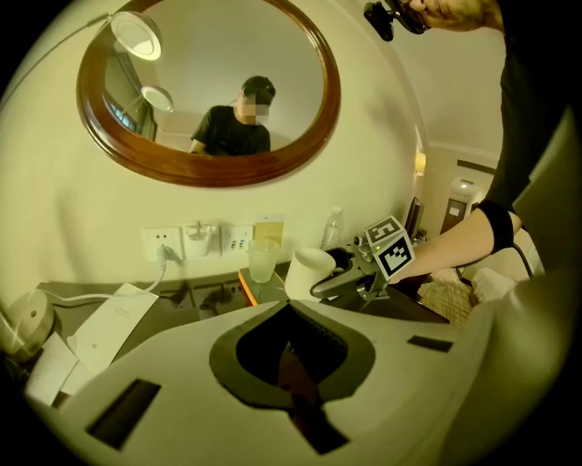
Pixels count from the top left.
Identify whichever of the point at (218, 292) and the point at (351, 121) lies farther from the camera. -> the point at (351, 121)
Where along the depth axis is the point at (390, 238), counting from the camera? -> ~0.180m
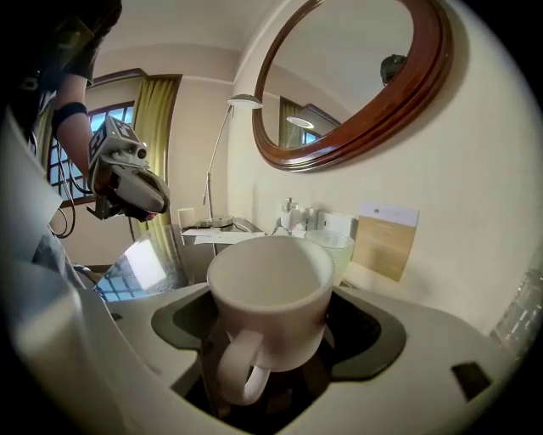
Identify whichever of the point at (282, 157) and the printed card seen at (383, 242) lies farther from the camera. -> the point at (282, 157)
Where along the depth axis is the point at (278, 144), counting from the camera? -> ~0.416m
